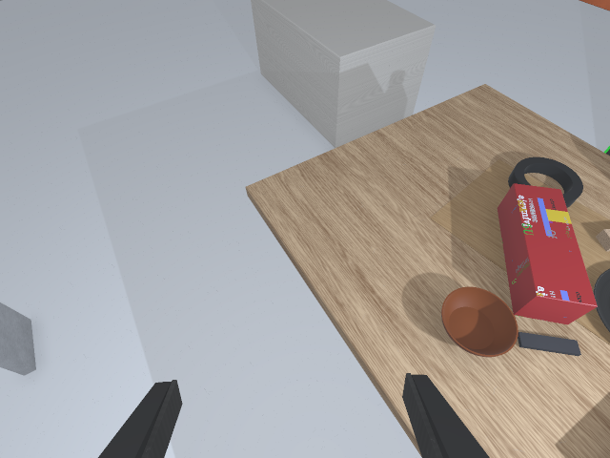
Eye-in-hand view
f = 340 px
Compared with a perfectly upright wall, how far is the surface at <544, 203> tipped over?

90°

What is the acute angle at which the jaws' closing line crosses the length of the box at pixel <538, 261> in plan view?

76°

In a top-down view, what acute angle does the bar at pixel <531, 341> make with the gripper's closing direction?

11°

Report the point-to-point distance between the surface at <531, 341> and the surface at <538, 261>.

10.3 centimeters

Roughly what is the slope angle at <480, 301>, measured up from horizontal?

56°

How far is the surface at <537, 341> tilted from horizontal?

0°

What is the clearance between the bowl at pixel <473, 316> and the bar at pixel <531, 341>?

2.2 centimeters

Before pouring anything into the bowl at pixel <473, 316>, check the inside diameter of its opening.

8.8 centimeters

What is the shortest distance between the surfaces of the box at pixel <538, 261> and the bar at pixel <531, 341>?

2.2 centimeters

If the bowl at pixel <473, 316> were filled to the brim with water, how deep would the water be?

2.8 centimeters

